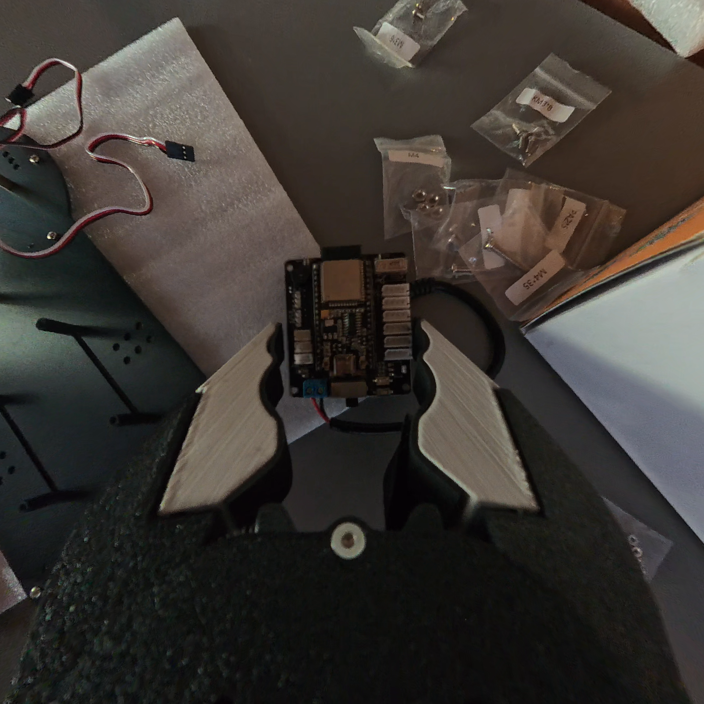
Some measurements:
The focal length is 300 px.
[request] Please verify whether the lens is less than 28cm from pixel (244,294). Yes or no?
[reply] yes
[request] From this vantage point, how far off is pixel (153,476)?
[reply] 6.6cm
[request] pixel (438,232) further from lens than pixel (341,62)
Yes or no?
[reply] no
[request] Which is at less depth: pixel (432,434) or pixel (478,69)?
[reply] pixel (432,434)
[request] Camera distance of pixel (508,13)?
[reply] 17.5cm
